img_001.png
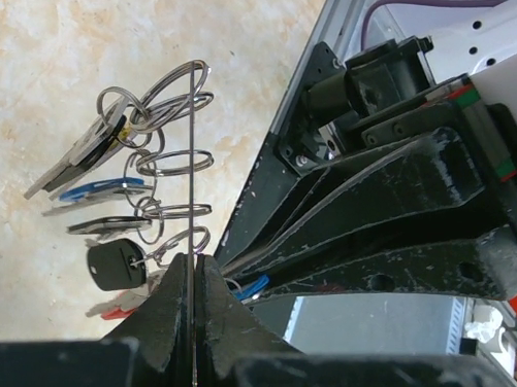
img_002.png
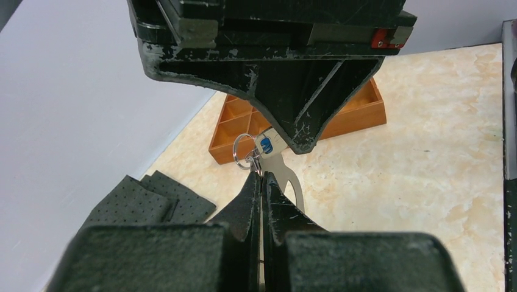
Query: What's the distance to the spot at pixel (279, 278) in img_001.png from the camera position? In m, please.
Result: 0.188
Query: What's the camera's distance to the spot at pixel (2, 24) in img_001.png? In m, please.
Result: 0.308
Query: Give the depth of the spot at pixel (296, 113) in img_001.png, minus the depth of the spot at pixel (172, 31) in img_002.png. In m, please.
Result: 0.465
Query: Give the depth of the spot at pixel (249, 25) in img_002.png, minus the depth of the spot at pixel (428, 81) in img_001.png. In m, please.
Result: -0.376
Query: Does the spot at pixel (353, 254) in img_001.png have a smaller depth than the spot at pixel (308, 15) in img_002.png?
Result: nope
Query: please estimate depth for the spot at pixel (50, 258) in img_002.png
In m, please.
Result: 0.566
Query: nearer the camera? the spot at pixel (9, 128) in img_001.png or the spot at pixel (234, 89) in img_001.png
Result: spot at pixel (9, 128) in img_001.png
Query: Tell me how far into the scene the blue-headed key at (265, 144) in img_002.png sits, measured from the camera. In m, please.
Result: 0.158
